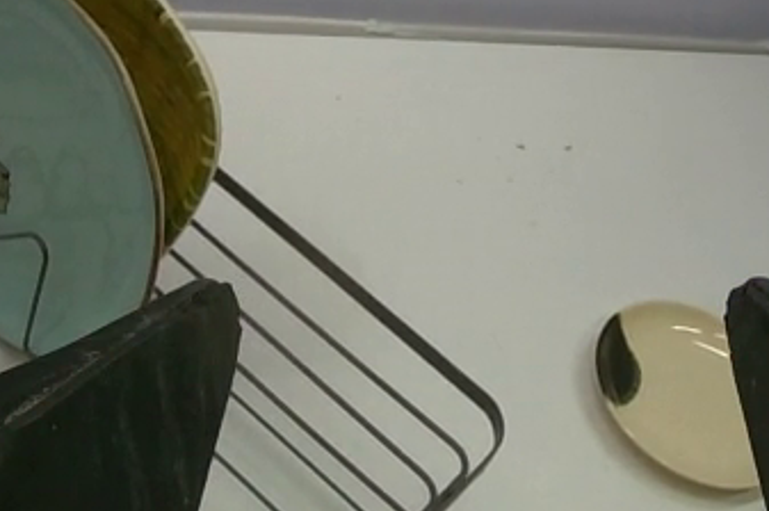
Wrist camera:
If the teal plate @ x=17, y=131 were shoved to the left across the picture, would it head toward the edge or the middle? The edge
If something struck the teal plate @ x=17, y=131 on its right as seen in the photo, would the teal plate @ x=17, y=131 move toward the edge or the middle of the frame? The edge
